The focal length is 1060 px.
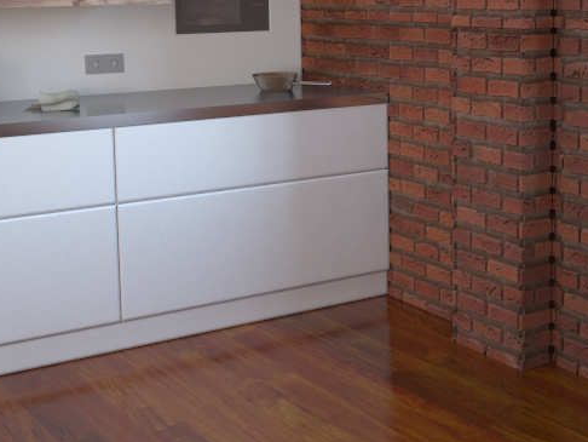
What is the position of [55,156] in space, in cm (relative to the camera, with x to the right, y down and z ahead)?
(-82, -23, 375)

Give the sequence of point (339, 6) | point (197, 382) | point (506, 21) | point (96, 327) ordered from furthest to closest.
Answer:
1. point (339, 6)
2. point (96, 327)
3. point (197, 382)
4. point (506, 21)

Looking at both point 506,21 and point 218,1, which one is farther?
point 218,1

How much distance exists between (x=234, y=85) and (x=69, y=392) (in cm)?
169

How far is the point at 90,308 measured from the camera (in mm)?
3914

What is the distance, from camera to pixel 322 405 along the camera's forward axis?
345 centimetres

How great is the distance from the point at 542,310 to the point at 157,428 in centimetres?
133

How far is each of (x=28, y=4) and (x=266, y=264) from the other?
134 cm

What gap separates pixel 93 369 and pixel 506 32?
1.83m

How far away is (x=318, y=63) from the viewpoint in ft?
15.9

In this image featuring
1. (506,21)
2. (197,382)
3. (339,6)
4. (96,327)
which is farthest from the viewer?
(339,6)

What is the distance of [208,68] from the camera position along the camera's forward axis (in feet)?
15.5

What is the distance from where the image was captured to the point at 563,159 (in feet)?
11.5

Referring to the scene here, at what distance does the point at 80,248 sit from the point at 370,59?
4.78ft

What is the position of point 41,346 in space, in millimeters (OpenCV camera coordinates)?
(-870, 428, 3872)

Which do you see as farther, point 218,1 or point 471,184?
point 218,1

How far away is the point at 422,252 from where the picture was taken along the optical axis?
4.30 m

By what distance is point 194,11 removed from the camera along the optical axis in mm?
4656

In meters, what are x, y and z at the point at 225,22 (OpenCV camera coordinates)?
(-0.31, -0.89, 4.74)

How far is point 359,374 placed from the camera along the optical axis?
369 cm

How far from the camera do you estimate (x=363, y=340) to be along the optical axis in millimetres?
4019

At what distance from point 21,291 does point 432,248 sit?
1550 millimetres

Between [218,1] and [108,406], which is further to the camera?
[218,1]
